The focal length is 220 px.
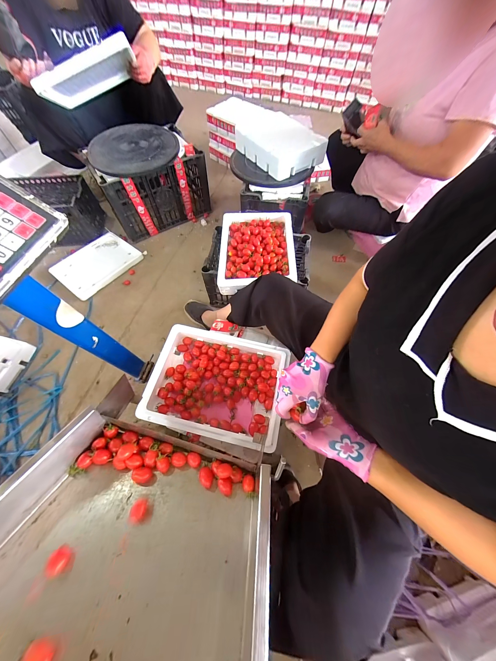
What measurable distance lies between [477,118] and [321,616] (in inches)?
44.48

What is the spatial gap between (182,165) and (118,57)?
0.340 meters

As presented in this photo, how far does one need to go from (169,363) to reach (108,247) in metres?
0.834

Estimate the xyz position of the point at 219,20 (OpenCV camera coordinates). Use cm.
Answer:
(-18.0, -195.6, 137.5)

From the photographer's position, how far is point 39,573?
29.2 cm

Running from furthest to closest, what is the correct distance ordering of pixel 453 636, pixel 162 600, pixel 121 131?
pixel 121 131 > pixel 453 636 > pixel 162 600

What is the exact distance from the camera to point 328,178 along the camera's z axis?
4.528ft

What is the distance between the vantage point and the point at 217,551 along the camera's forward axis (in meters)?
0.328

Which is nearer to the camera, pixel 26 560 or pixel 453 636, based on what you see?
pixel 26 560

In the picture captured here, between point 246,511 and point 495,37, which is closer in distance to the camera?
point 246,511

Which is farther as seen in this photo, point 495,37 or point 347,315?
point 495,37

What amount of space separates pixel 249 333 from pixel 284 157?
2.338ft

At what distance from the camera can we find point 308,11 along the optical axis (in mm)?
1391

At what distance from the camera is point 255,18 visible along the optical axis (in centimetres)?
140.0

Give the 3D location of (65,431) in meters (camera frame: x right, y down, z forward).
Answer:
(-0.300, 0.166, 0.359)

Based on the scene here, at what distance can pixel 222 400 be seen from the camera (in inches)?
22.43

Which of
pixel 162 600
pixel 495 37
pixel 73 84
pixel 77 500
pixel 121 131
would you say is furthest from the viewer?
pixel 121 131

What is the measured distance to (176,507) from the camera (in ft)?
1.175

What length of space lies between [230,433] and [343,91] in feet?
8.274

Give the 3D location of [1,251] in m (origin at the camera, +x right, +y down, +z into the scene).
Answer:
(-0.329, -0.105, 0.291)

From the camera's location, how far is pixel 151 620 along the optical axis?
0.897 ft

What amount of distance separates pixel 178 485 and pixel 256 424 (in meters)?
0.223

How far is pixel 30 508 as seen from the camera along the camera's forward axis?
13.05 inches
